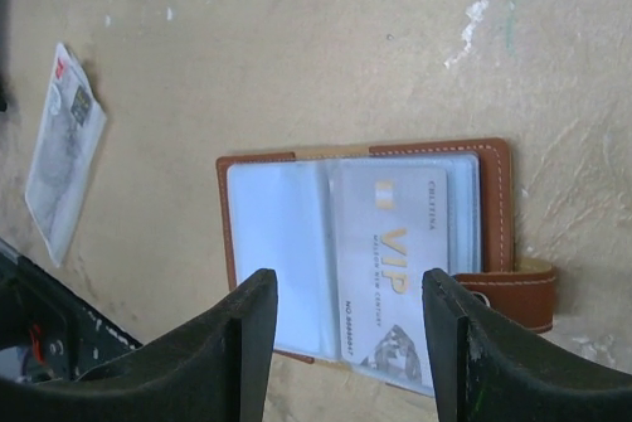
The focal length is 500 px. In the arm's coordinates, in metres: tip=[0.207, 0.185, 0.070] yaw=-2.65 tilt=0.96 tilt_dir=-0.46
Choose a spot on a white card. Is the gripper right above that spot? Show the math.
White card: pixel (390, 212)
Going straight down, the gripper lands at: (430, 252)
Gap right in the picture ≈ -0.018 m
Gap up in the picture ≈ 0.014 m
Picture right, in the arm's axes = (cos(yaw), sin(yaw)) = (cos(-2.65), sin(-2.65)) = (-0.882, -0.472)
Picture up, in the arm's axes = (-sin(yaw), cos(yaw)) = (0.472, -0.882)
Move = gap right × picture right + gap up × picture up = -0.018 × (-0.882, -0.472) + 0.014 × (0.472, -0.882) = (0.022, -0.004) m
New position = tip + move = (0.207, 0.185) + (0.022, -0.004) = (0.229, 0.181) m
Distance to move = √(0.022² + (-0.004)²) = 0.022 m
Lined up (within 0.02 m)? 0.022 ≥ 0.02, so no
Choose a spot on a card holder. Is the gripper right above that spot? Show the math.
Card holder: pixel (292, 241)
Going straight down, the gripper lands at: (430, 252)
Gap right in the picture ≈ -0.075 m
Gap up in the picture ≈ -0.005 m (measured in the arm's xy plane; from this camera angle, the point appears above the landing spot)
Picture right, in the arm's axes = (cos(yaw), sin(yaw)) = (cos(-2.65), sin(-2.65)) = (-0.882, -0.472)
Picture up, in the arm's axes = (-sin(yaw), cos(yaw)) = (0.472, -0.882)
Move = gap right × picture right + gap up × picture up = -0.075 × (-0.882, -0.472) + (-0.005) × (0.472, -0.882) = (0.064, 0.040) m
New position = tip + move = (0.207, 0.185) + (0.064, 0.040) = (0.271, 0.225) m
Distance to move = √(0.064² + 0.040²) = 0.075 m
Lined up (within 0.02 m)? 0.075 ≥ 0.02, so no
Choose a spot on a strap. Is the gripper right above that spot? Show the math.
Strap: pixel (523, 295)
Going straight down, the gripper lands at: (430, 252)
Gap right in the picture ≈ 0.038 m
Gap up in the picture ≈ -0.007 m
Picture right, in the arm's axes = (cos(yaw), sin(yaw)) = (cos(-2.65), sin(-2.65)) = (-0.882, -0.472)
Picture up, in the arm's axes = (-sin(yaw), cos(yaw)) = (0.472, -0.882)
Move = gap right × picture right + gap up × picture up = 0.038 × (-0.882, -0.472) + (-0.007) × (0.472, -0.882) = (-0.037, -0.012) m
New position = tip + move = (0.207, 0.185) + (-0.037, -0.012) = (0.170, 0.173) m
Distance to move = √((-0.037)² + (-0.012)²) = 0.039 m
Lined up (within 0.02 m)? 0.039 ≥ 0.02, so no
